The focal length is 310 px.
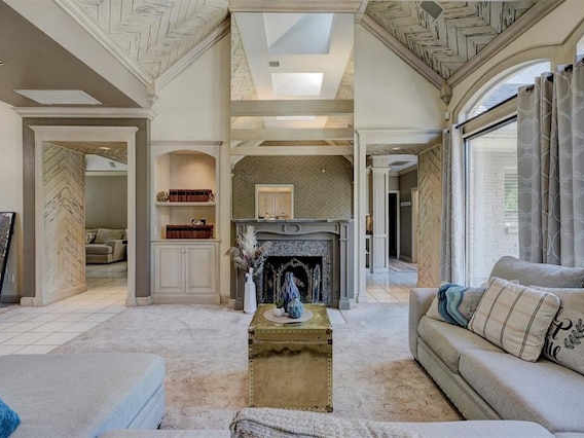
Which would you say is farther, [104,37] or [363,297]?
[363,297]

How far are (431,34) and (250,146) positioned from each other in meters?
2.96

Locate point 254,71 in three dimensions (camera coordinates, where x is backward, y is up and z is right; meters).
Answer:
(-5.11, 2.41, -0.61)

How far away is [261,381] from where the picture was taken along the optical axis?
2.04 m

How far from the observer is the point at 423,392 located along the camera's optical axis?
2321 mm

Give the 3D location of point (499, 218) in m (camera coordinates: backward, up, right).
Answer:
(-4.05, 0.01, 2.69)

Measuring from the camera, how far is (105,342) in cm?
329

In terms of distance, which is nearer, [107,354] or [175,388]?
[107,354]

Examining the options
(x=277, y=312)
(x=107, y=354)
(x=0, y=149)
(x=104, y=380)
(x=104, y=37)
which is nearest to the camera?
(x=104, y=380)

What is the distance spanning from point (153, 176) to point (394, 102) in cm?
395

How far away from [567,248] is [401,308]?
92.3 inches

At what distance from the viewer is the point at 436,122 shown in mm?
4898

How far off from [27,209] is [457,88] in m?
6.68

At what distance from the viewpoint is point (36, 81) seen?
3613 millimetres

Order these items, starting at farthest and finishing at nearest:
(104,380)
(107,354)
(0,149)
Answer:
1. (0,149)
2. (107,354)
3. (104,380)

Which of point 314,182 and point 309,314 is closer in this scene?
point 309,314

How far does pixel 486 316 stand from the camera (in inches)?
84.4

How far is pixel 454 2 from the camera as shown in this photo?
368cm

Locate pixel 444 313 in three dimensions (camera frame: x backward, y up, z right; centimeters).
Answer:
(-248, -75, 121)

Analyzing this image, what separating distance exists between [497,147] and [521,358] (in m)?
3.10

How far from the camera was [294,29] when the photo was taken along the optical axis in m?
4.55

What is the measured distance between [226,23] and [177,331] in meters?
4.39

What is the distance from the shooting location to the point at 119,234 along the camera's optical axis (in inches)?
380
